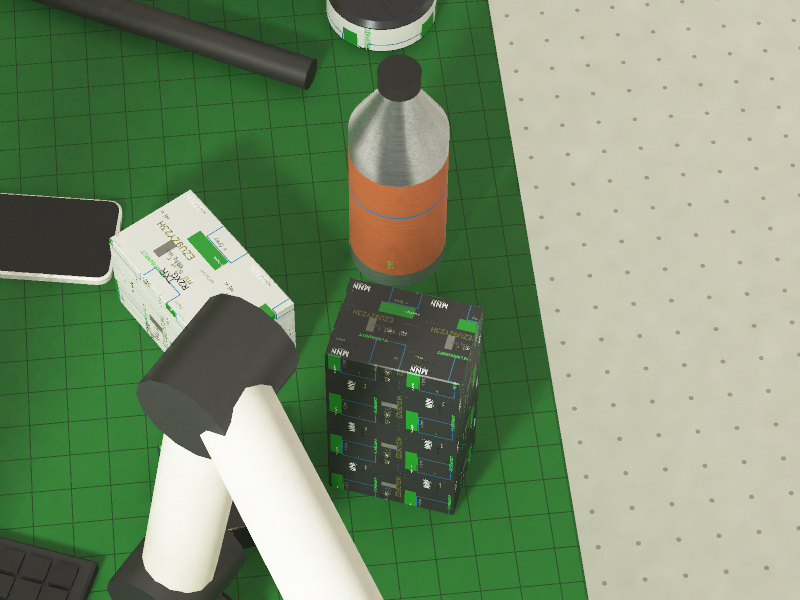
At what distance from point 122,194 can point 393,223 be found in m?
0.23

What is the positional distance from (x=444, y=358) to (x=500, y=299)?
9.29 inches

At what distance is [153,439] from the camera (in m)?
1.82

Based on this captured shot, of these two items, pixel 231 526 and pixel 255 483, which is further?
pixel 231 526

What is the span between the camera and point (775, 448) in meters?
2.56

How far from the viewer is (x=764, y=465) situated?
8.348 ft

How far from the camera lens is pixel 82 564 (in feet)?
5.73

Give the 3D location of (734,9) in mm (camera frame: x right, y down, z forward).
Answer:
(366, -318, 2865)

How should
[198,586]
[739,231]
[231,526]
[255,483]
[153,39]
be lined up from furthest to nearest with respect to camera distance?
[739,231]
[153,39]
[231,526]
[198,586]
[255,483]

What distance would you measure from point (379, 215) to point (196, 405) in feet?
1.62

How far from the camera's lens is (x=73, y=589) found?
173.7cm

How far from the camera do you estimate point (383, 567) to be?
1763 mm

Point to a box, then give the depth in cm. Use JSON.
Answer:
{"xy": [402, 395], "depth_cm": 167.4}

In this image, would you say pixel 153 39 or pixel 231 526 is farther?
pixel 153 39

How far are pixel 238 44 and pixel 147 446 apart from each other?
0.34 metres

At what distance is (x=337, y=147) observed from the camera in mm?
1960

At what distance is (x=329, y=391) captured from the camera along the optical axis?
1.69 m

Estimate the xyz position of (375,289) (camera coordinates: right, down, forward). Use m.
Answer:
(-0.016, -0.007, 1.685)
